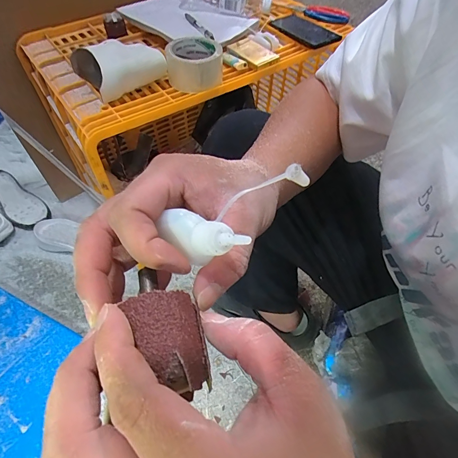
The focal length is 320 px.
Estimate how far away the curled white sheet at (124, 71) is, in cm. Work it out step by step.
Opposite edges: (88, 82), (158, 49)
Physical span ≈ 13.3 cm
Span in pixels = √((158 - 88)² + (82 - 49)²) = 77 px
Depth = focal length · physical span / span in pixels = 320 · 13.3 / 77 = 55.3 cm
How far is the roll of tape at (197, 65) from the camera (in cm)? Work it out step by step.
Opposite edges: (166, 63), (223, 63)
Physical span ≈ 10.0 cm
Span in pixels = 223 - 166 = 57 px
Depth = focal length · physical span / span in pixels = 320 · 10.0 / 57 = 56.1 cm
